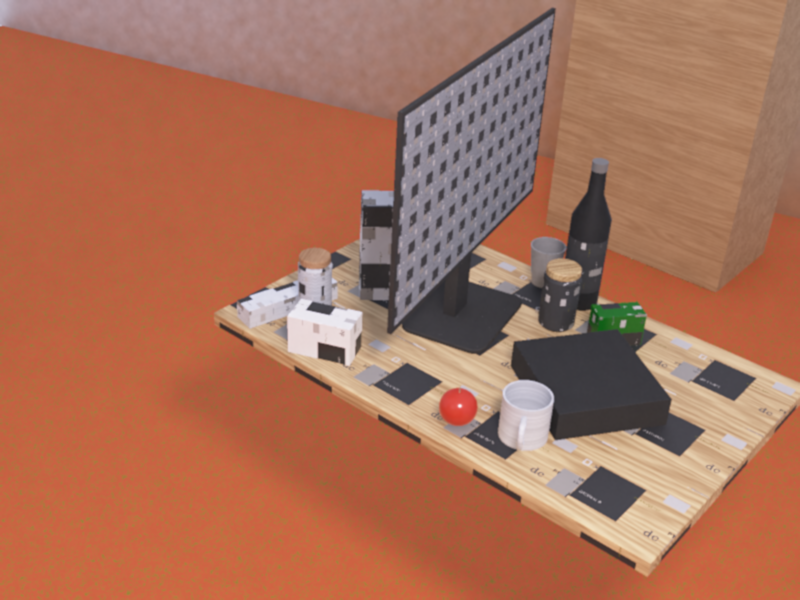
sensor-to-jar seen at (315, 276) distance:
1.9 m.
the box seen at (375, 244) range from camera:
2.0 m.
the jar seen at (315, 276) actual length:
0.1 m.
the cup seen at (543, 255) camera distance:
2.1 m.
